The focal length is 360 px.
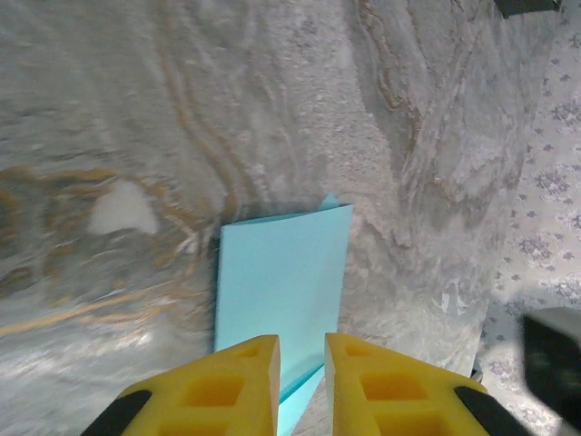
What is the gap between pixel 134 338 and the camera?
12.5cm

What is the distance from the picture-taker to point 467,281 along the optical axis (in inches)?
17.39

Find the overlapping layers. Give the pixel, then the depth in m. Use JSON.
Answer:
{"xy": [281, 282], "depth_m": 0.175}

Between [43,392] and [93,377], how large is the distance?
14 mm

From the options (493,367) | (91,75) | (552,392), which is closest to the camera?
(91,75)

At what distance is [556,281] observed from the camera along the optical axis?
23.39 inches

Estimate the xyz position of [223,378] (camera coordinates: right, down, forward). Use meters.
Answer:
(-0.014, 0.032, 0.070)

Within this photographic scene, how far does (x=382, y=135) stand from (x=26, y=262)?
188mm

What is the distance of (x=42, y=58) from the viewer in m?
0.089

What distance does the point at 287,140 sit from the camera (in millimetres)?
159

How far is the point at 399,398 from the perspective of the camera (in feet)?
0.233

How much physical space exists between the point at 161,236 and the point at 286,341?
96 millimetres

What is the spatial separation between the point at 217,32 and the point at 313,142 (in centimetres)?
6.7

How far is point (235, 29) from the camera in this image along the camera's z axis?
12.8cm

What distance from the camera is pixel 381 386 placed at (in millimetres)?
71

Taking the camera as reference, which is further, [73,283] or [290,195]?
[290,195]

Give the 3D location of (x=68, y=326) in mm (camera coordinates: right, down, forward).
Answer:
(-69, 33, 107)

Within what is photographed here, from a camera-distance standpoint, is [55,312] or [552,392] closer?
[55,312]
